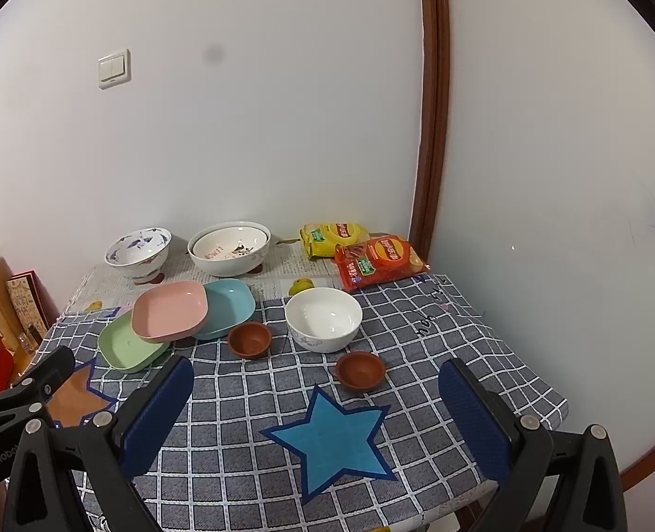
Prompt: What's the camera depth reading for the point at (382,110), in inches?
Response: 26.3 inches.

Prompt: How far does the camera sit from the point at (414,414), in inches?
Response: 13.8 inches.

Prompt: Quick one: the point at (172,458) or the point at (91,264), which is farther out from the camera?
Response: The point at (91,264).

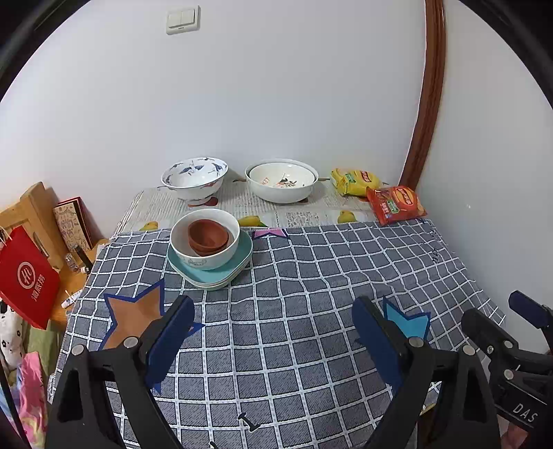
Prompt: What's the camera depth reading for the point at (331,334), in inches?
Response: 11.7 inches.

Prompt: How far does the camera sit from the point at (200,387), in inches?
Response: 8.8 inches.

Prompt: Quick one: the point at (335,179) or the point at (181,222), which is farther out from the camera?
Response: The point at (335,179).

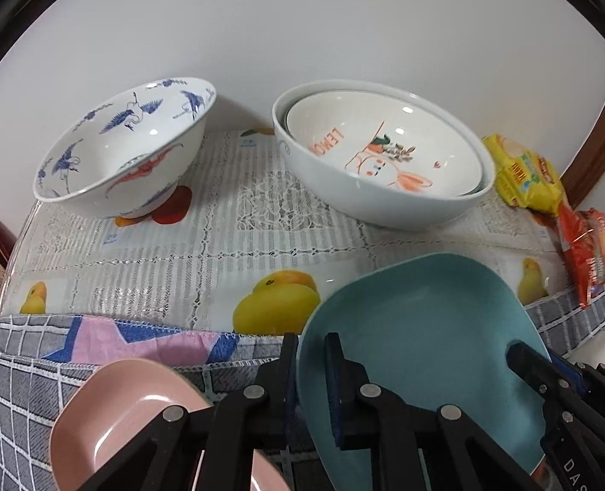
Prompt: What's the camera depth reading for the point at (489,276), in inches?
Response: 5.2 inches.

Prompt: How far does the camera sit from the point at (190,199), in inches?
Response: 8.8 inches.

Prompt: Quick one: the point at (297,239) or the point at (506,193), which is farther out from the camera?
Response: The point at (506,193).

